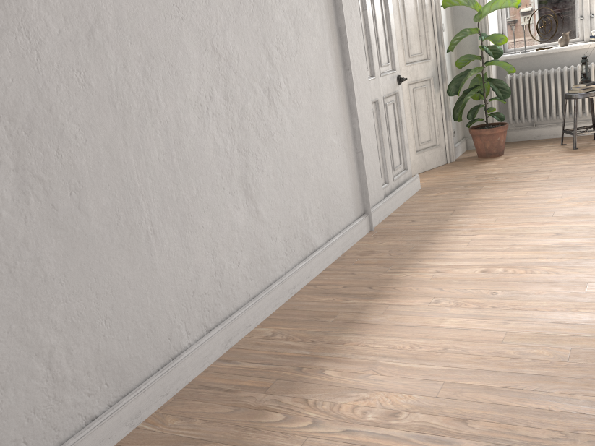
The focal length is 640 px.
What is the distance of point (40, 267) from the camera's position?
88.4 inches

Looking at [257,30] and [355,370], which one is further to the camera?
[257,30]

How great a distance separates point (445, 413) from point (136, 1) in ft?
6.79

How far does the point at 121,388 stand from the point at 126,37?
1.44 m

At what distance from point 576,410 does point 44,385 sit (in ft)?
6.14

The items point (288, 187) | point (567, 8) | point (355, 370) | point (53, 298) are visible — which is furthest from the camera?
point (567, 8)

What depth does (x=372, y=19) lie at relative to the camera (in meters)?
5.05

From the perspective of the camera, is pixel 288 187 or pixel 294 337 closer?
pixel 294 337

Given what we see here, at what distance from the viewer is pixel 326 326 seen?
10.7 feet

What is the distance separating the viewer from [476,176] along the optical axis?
19.5 feet

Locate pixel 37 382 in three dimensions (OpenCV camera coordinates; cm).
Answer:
(-91, 56, 222)

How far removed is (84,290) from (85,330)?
0.15 meters

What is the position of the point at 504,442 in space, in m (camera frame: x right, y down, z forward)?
(0.69, 0.73, 2.11)

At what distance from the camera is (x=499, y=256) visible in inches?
150

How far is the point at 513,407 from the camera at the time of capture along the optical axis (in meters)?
2.30

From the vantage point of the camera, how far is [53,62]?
2.33m

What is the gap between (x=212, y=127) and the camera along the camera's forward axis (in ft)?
10.4

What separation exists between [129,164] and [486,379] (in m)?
1.68

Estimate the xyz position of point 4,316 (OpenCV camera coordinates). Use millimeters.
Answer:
(-977, 313, 2114)

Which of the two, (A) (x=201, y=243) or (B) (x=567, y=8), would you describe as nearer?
(A) (x=201, y=243)

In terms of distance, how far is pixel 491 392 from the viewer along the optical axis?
242 centimetres

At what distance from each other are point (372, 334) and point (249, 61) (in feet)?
5.18

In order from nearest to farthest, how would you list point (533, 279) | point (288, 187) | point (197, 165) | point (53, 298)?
point (53, 298), point (197, 165), point (533, 279), point (288, 187)
